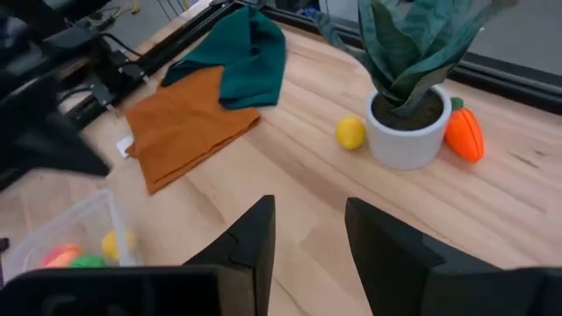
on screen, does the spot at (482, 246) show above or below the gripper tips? In the image, the spot at (482, 246) is below the gripper tips.
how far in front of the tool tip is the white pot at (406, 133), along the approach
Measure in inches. 9 in along the approach axis.
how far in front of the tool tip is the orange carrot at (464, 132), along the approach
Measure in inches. 9 in along the approach axis.
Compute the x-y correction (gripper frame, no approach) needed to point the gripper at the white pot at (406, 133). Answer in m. The gripper should go 0.13 m to the right and 0.03 m down.
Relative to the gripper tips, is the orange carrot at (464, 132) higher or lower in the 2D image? The orange carrot at (464, 132) is higher in the 2D image.
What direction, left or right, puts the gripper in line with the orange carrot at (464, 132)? Hmm, right.
